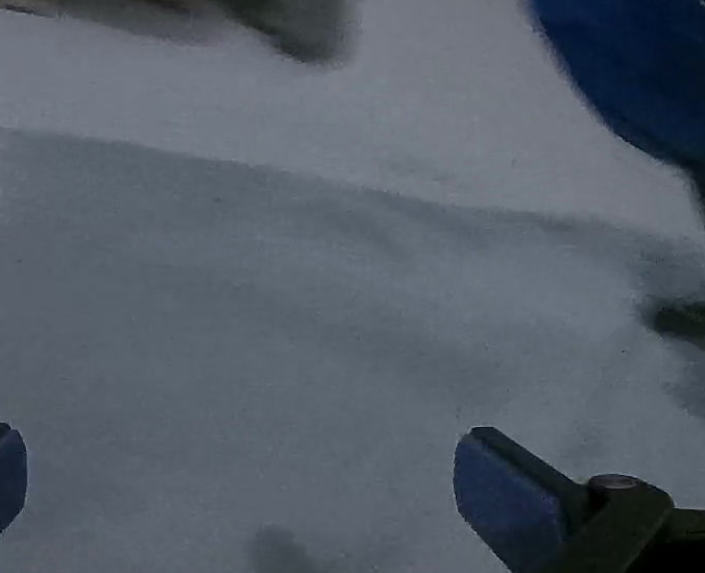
> For my depth test, please say which of the spot at column 79, row 483 and the spot at column 598, row 60 is the farther object.
The spot at column 598, row 60
> Is the spot at column 570, row 239 less than 0.24 m from the camera?
No
> I'm checking: the spot at column 417, row 560 further than 0.16 m from the camera?
Yes
